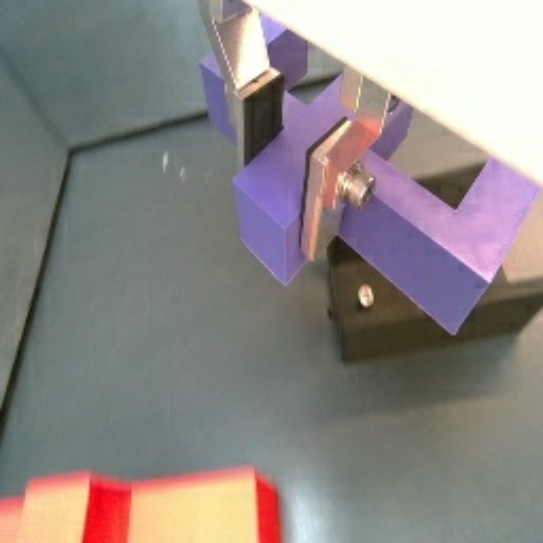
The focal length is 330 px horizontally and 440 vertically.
### quick check: the spot at x=397, y=516 or the spot at x=206, y=160 closer to cam?
spot at x=397, y=516

### Let me know the depth of the spot at x=287, y=503. Use mm.
212

### Give the 3D distance separating the spot at x=206, y=160 and the spot at x=397, y=516. Use mm.
287

